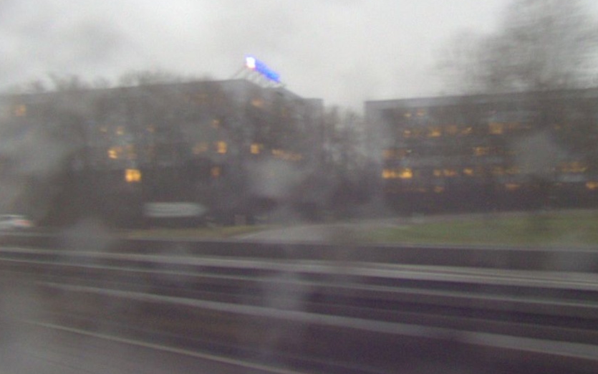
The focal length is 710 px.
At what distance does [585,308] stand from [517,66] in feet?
103

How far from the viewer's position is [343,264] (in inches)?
297

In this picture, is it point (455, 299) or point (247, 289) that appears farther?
point (247, 289)

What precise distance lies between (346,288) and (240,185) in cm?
6004

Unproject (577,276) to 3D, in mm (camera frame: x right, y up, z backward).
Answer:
(2346, -734, -5918)

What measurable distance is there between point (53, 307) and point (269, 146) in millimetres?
62104

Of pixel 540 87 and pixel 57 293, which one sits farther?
pixel 540 87

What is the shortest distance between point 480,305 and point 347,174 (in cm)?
6909

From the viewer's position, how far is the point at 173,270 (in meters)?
10.5

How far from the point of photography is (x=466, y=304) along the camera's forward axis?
246 inches

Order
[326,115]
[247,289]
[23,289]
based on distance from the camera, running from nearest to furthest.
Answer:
[247,289] < [23,289] < [326,115]

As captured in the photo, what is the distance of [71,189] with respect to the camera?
66.6 m

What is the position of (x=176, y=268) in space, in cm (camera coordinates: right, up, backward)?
(-178, -116, -1052)

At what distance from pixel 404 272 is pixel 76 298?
801 cm

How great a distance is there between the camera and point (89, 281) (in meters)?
10.6

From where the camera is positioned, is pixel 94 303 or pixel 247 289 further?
pixel 94 303

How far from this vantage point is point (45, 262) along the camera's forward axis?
41.1ft

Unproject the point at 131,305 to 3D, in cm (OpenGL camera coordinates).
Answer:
(-260, -180, -1119)

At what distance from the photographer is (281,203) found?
232 ft

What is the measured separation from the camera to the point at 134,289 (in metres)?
9.78

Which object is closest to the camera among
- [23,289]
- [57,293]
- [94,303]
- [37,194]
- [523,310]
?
[523,310]

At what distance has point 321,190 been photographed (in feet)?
240

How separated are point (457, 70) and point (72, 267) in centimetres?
3829
